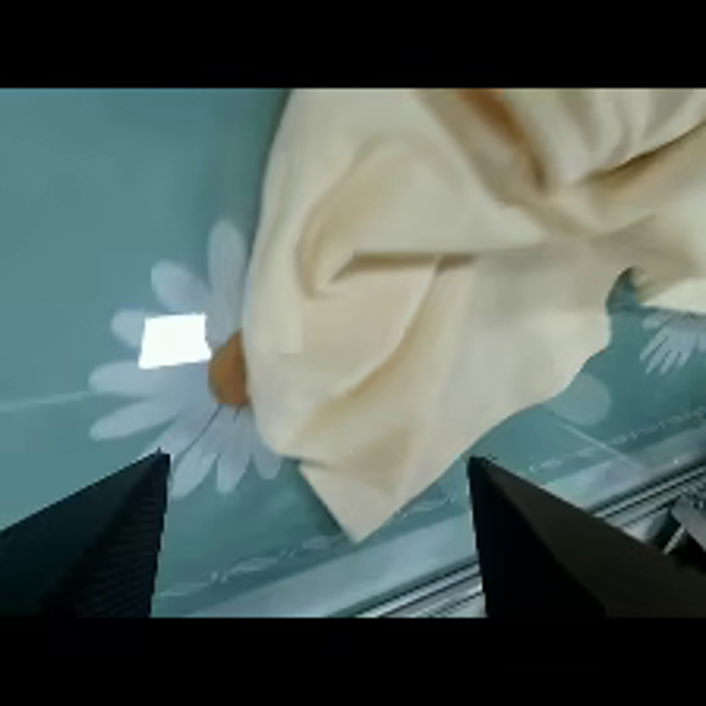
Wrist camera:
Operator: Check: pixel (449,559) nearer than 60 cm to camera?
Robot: yep
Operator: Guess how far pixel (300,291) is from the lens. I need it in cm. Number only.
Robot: 26.3
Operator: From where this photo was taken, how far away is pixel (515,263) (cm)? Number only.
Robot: 32.5
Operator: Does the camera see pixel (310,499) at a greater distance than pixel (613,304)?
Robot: nope
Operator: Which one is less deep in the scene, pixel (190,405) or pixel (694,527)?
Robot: pixel (190,405)
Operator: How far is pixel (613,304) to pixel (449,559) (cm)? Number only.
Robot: 17.1
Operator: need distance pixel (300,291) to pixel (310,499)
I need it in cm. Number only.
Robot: 10.9
